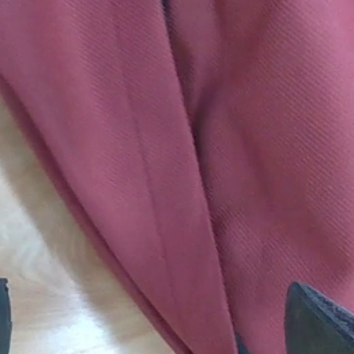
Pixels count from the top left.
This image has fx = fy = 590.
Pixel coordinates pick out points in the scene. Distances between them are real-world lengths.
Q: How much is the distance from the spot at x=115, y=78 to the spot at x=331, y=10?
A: 6.7 cm
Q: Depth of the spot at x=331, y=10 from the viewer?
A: 17.5 cm
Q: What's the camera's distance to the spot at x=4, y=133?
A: 20.5 cm
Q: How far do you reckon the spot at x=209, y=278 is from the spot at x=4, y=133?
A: 8.8 cm
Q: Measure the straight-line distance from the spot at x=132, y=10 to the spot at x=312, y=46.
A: 5.6 cm
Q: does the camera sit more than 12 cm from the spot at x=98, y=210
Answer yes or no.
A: yes
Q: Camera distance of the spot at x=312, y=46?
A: 17.3 cm
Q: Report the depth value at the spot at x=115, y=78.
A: 18.6 cm
